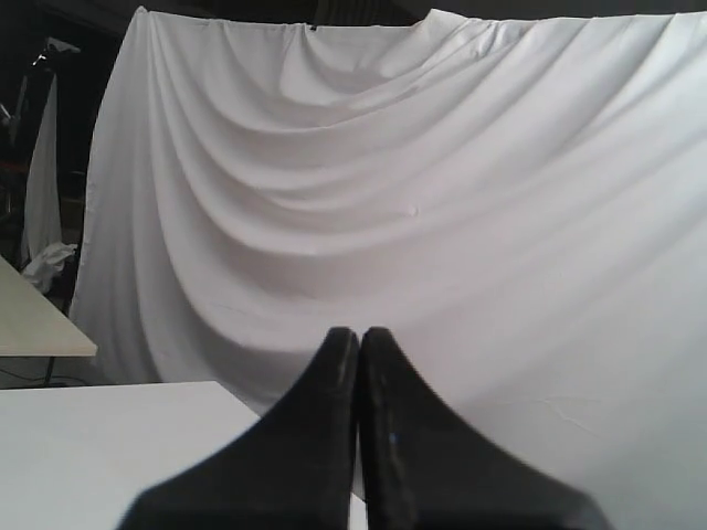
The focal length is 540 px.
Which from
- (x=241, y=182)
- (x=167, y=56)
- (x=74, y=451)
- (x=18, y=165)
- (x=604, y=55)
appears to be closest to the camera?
(x=74, y=451)

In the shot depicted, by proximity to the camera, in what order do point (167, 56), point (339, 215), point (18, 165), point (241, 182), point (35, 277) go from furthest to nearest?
point (18, 165) → point (35, 277) → point (167, 56) → point (241, 182) → point (339, 215)

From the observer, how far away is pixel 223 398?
1.195 m

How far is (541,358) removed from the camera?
0.963m

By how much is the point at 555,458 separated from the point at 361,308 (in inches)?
17.76

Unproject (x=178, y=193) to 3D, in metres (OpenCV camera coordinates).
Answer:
(-0.478, -0.137, 1.502)

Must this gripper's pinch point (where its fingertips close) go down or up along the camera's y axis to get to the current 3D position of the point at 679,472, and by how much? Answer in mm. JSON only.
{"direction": "down", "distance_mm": 307}

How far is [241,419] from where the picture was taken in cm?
111.8

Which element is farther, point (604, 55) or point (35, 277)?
point (35, 277)

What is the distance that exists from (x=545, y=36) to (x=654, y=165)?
0.321 m

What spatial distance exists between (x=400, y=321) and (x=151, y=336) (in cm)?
74.7

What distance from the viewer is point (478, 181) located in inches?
41.43

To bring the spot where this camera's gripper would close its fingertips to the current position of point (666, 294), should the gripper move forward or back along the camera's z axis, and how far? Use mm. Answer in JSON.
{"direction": "forward", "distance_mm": 744}

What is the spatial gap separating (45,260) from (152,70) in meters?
0.993

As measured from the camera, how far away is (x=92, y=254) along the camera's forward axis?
5.724ft

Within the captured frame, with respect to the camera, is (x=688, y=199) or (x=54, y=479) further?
(x=688, y=199)

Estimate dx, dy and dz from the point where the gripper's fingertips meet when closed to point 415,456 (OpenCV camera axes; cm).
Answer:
(0.6, -0.8, -5.3)

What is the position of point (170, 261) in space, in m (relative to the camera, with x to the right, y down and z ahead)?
(-0.486, 0.047, 1.463)

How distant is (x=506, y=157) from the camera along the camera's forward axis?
103.2cm

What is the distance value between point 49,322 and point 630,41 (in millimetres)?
1352

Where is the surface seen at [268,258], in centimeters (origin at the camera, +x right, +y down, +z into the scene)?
(-19.4, 3.6, 126.9)

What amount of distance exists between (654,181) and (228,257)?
3.057 ft

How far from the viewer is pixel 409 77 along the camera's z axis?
115.2 centimetres

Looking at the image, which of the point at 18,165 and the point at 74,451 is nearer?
the point at 74,451

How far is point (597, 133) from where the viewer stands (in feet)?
3.115

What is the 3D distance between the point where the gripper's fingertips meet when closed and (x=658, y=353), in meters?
0.891

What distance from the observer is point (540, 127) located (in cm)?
100.9
